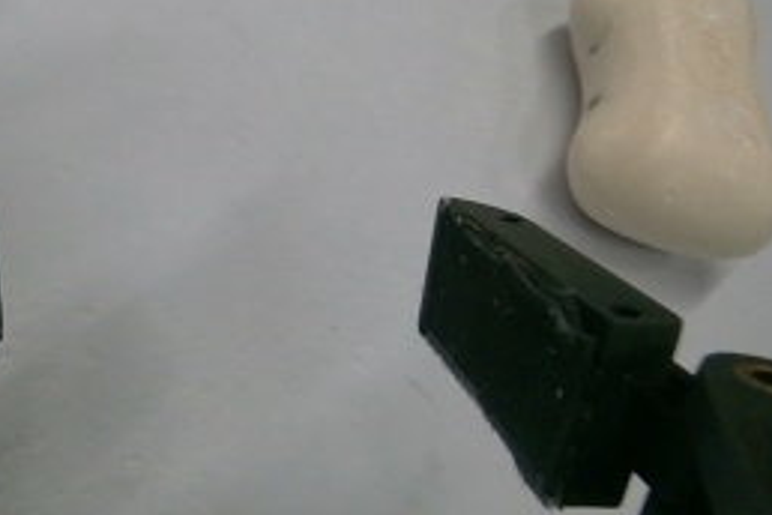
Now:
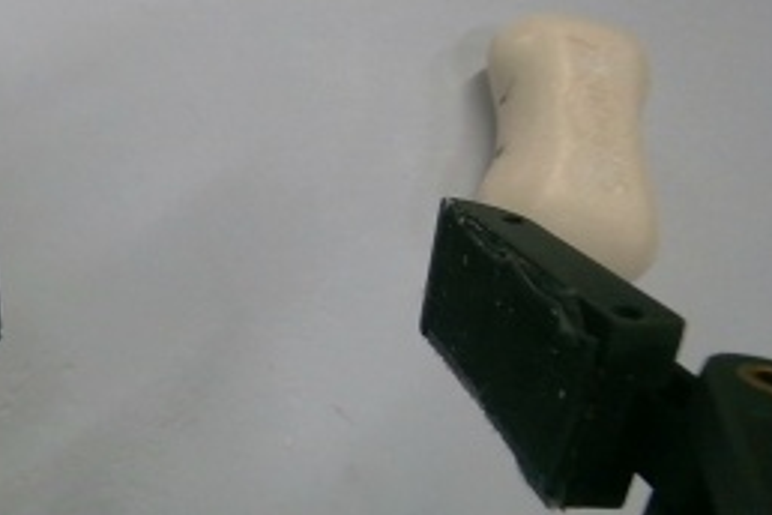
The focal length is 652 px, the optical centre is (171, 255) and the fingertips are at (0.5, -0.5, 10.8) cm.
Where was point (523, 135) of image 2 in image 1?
[624, 83]
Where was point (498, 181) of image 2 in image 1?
[596, 131]
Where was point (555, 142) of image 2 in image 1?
[669, 87]
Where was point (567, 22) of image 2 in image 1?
out of view
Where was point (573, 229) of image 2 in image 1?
[691, 182]
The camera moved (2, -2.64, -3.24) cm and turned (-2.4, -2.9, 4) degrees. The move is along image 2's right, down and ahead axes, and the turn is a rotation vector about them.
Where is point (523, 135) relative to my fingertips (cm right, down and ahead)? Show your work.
Same point in image 1: (624, 83)
Lens distortion: small
With the camera's turn undone = (624, 83) rotated by (2.4, 2.9, -4) degrees = (666, 12)
Parallax in x = 666 − 523 = 143 px
Pixels from centre = 666 − 171 = 495 px
Depth = (focal length × move right − pixels from centre × move ahead) / parallax = (652 × 2 − 495 × (-3.24)) / 143 = (1304 − (-1603.8)) / 143 = 2907.8 / 143 = 20.3 cm
Right of the camera = (x − centre x) × depth / focal length = (523 − 171) × 20.3 / 652 = 11.0 cm
Down from the camera = (y − centre y) × depth / focal length = (135 − 255) × 20.3 / 652 = -3.7 cm
Offset = (right, down, depth) − fingertips = (11.0, -3.7, 20.3) − (0.5, -0.5, 10.8) = (10.5, -3.2, 9.5) cm
Between the fingers? no
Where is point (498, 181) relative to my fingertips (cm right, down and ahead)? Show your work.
Same point in image 1: (596, 131)
Lens distortion: small
With the camera's turn undone = (596, 131) rotated by (2.4, 2.9, -4) degrees = (638, 66)
Parallax in x = 638 − 498 = 140 px
Pixels from centre = 638 − 171 = 467 px
Depth = (focal length × move right − pixels from centre × move ahead) / parallax = (652 × 2 − 467 × (-3.24)) / 140 = (1304 − (-1513.08)) / 140 = 2817.08 / 140 = 20.1 cm
Right of the camera = (x − centre x) × depth / focal length = (498 − 171) × 20.1 / 652 = 10.1 cm
Down from the camera = (y − centre y) × depth / focal length = (181 − 255) × 20.1 / 652 = -2.3 cm
Offset = (right, down, depth) − fingertips = (10.1, -2.3, 20.1) − (0.5, -0.5, 10.8) = (9.6, -1.8, 9.3) cm
Between the fingers? no
